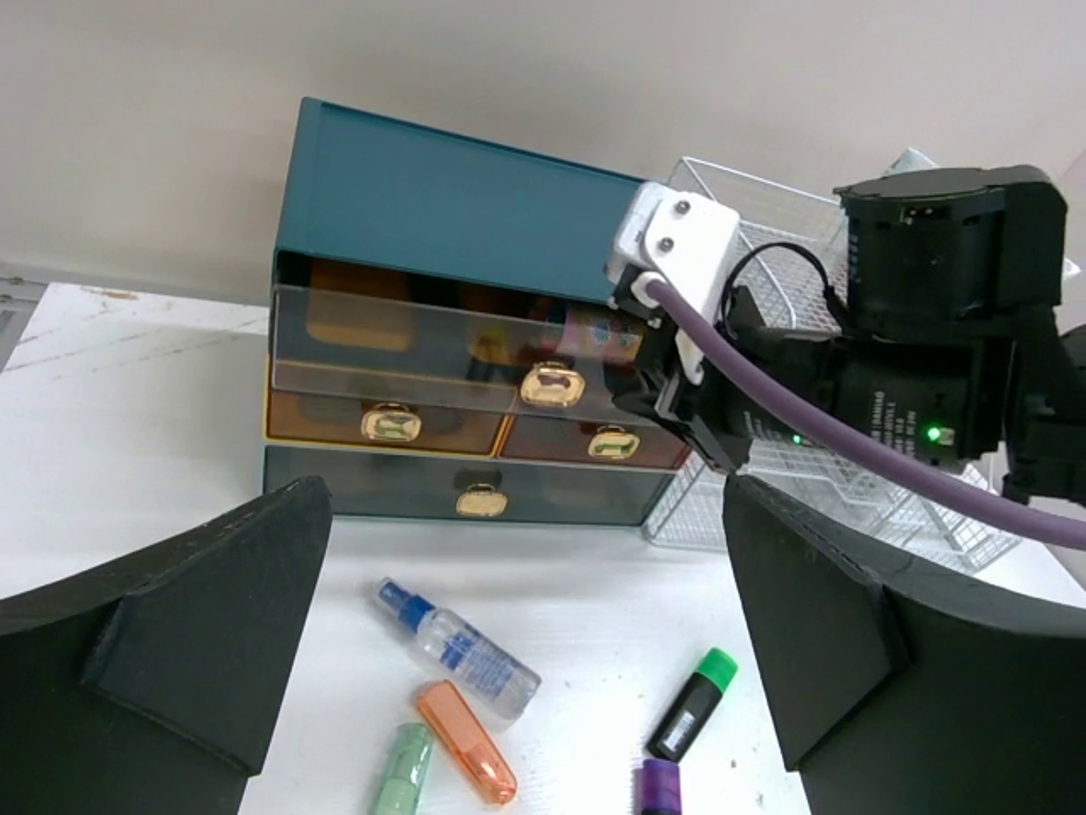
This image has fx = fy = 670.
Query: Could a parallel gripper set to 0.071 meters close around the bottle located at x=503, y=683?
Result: yep
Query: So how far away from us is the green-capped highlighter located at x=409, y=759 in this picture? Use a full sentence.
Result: In this image, the depth of the green-capped highlighter located at x=409, y=759 is roughly 39.8 centimeters.
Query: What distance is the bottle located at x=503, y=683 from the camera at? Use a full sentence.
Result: The bottle located at x=503, y=683 has a depth from the camera of 44.7 centimeters.
